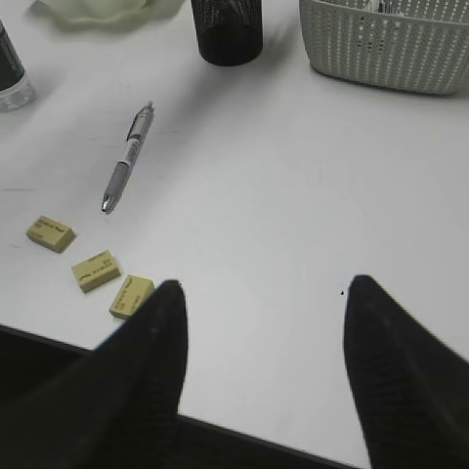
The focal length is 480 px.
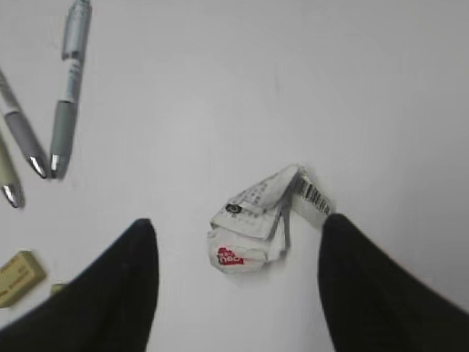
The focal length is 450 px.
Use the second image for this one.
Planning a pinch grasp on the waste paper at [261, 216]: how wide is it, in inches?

roughly 1.9 inches

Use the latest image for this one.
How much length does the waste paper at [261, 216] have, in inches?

roughly 3.0 inches

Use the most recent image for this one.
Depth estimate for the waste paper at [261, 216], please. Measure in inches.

roughly 10.5 inches

